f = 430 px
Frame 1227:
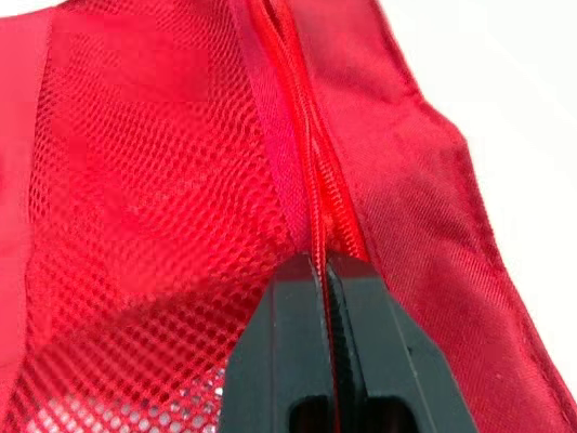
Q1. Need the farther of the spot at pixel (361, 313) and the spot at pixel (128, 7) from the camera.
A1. spot at pixel (128, 7)

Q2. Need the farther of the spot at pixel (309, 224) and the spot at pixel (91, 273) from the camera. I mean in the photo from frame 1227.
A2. spot at pixel (91, 273)

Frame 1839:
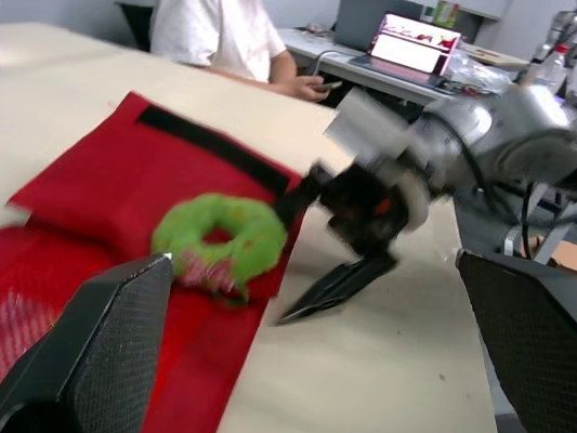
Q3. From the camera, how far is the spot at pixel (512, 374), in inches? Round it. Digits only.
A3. 3

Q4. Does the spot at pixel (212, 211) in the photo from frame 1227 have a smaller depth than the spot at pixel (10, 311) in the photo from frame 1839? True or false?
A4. true

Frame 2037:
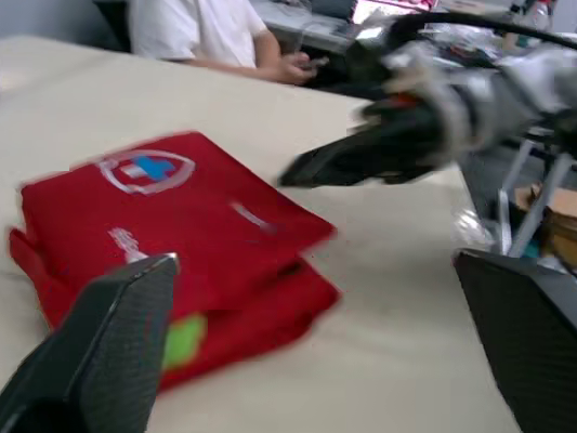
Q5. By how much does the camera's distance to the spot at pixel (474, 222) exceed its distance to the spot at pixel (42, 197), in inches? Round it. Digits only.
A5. 6

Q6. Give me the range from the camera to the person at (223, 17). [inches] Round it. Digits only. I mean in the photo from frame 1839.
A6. 38

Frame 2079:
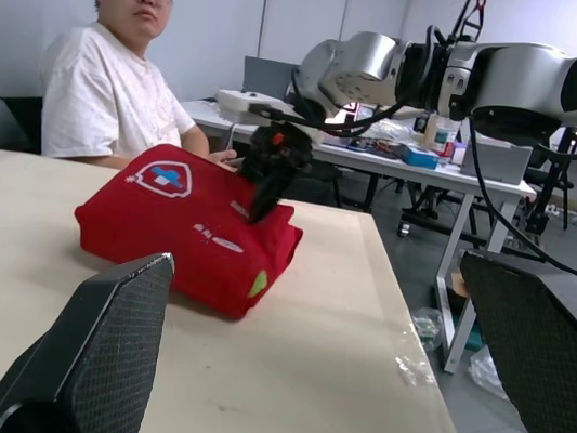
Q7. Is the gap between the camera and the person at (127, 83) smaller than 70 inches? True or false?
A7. true

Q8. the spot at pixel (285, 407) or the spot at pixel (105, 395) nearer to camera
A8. spot at pixel (105, 395)

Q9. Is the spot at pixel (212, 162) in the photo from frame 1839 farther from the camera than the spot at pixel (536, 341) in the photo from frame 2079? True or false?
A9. true

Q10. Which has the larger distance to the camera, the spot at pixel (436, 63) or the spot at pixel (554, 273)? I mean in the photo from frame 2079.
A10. spot at pixel (436, 63)

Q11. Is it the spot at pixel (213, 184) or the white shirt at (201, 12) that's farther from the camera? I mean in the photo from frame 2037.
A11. white shirt at (201, 12)

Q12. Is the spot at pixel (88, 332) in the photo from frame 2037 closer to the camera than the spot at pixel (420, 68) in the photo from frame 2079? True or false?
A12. true

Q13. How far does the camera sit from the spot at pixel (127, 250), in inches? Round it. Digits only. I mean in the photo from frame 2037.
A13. 9

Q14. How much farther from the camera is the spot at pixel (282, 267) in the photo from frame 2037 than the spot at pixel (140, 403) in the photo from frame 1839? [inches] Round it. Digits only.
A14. 7

